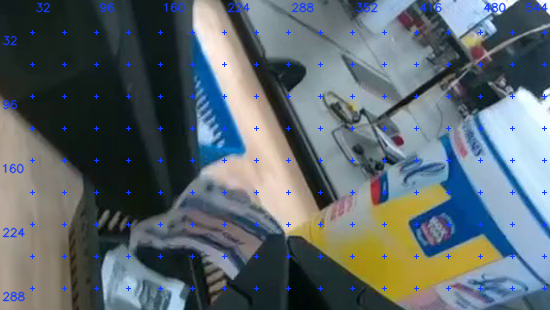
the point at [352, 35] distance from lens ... 16 feet
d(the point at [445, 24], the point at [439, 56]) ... 1 foot
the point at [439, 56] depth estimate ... 14 feet
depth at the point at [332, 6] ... 16 feet
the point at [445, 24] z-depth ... 14 feet
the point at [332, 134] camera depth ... 10 feet
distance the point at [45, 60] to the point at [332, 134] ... 10 feet
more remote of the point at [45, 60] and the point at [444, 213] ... The point at [444, 213]
